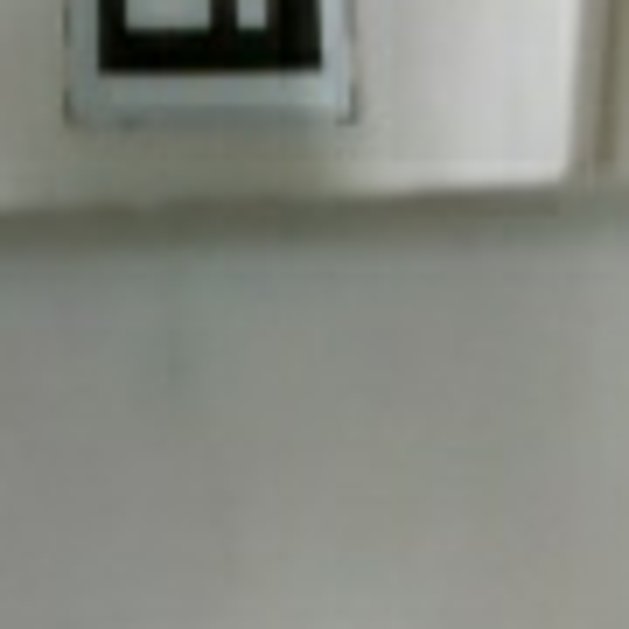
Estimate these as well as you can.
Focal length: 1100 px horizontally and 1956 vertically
- Point x=366, y=415: less than 30 mm from camera? (Y/N)
- N
- Point x=499, y=471: less than 100 mm from camera? (Y/N)
- Y
- Point x=583, y=157: less than 90 mm from camera? (Y/N)
- N
- Point x=24, y=52: less than 200 mm from camera? (Y/N)
- Y
- What distance separates point x=366, y=415 from point x=583, y=157? I need it in millimeters. Answer in a sentence.
- My estimate is 58 mm.
- I'd like to know the distance between point x=499, y=471 and point x=24, y=52. I need it in millimeters. Answer in a sentence.
- They're about 43 mm apart.
